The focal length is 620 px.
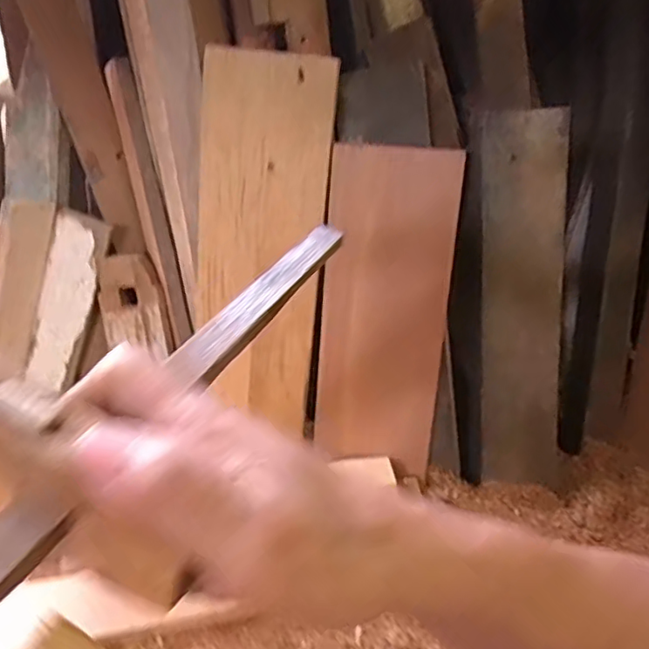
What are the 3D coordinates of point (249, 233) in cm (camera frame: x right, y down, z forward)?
(-12.4, -15.1, 102.9)

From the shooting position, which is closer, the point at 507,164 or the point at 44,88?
the point at 507,164

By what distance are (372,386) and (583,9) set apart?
78.2 centimetres

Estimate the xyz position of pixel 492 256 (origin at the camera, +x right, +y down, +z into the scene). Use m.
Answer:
(0.290, -0.118, 1.069)

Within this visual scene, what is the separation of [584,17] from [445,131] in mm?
344

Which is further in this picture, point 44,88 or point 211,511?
point 44,88

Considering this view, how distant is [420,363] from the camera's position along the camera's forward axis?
1122mm

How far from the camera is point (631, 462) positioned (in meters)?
1.300

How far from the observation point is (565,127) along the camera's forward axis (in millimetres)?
986

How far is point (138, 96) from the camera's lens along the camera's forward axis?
1140mm

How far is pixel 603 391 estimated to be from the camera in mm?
1305

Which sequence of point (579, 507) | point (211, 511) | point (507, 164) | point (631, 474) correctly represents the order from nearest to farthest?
point (211, 511) < point (507, 164) < point (579, 507) < point (631, 474)

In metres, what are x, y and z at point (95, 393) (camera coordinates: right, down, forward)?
(-0.082, 0.025, 0.221)

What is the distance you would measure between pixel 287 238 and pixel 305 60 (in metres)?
0.272

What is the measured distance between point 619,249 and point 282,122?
2.304ft

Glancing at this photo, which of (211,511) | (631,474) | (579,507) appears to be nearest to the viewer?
(211,511)

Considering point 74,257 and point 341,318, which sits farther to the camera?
point 74,257

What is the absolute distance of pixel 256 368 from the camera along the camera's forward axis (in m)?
1.112

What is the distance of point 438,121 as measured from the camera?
1074 mm

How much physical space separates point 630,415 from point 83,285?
116.8 cm

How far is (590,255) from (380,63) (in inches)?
22.23

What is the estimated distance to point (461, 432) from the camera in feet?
3.851

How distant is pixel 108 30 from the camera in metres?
1.143
